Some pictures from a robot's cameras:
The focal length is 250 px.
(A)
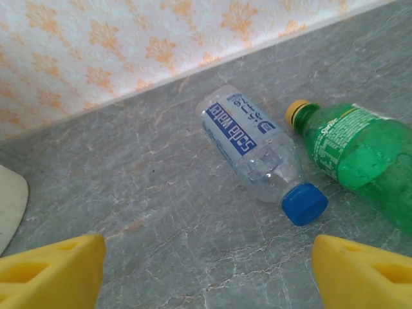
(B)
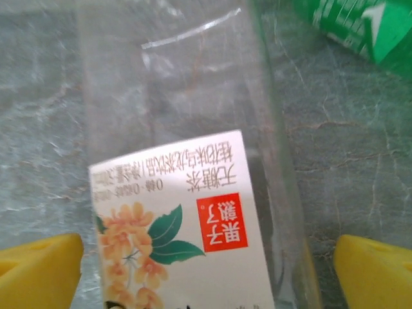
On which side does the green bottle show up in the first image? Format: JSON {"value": "right"}
